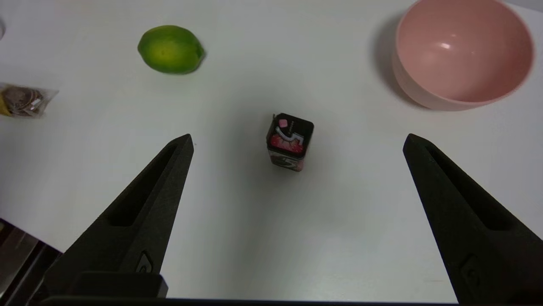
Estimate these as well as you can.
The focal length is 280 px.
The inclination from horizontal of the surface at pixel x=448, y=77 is 10 degrees.
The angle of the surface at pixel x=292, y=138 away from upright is 88 degrees.
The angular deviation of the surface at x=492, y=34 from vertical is 17 degrees.
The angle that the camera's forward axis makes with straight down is 17 degrees.
